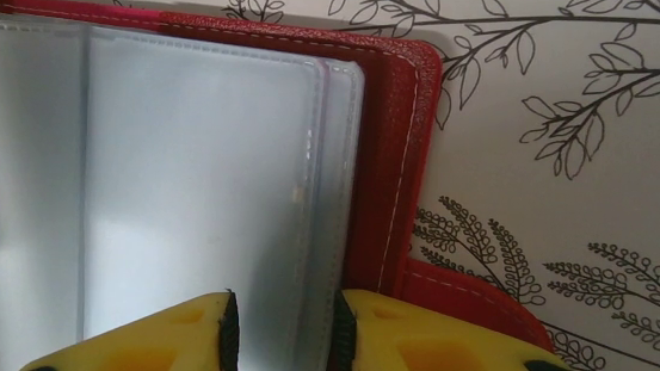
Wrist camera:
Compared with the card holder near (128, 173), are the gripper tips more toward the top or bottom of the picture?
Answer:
The gripper tips are nearer the bottom of the picture than the card holder near (128, 173).
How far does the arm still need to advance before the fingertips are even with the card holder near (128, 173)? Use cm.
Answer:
The card holder near (128, 173): 2.2 cm.
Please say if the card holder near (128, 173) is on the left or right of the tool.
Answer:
Left, that's it.
